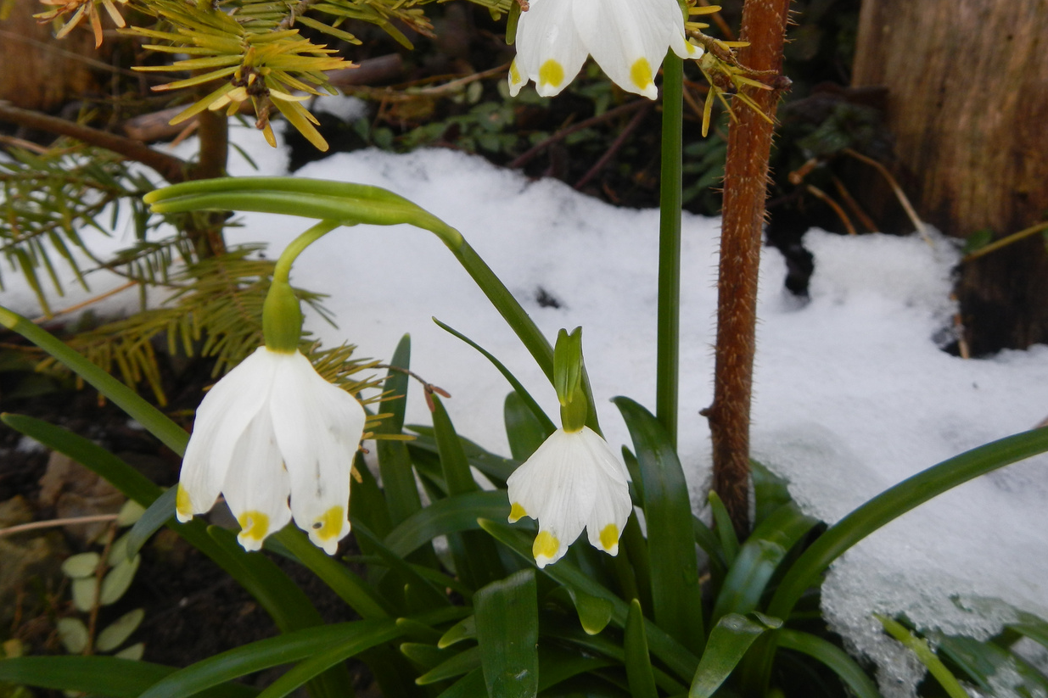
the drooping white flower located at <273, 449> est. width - 2.4 cm.
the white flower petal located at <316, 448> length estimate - 2.4 cm.
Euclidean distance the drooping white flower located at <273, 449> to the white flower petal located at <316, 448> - 0.5 cm.
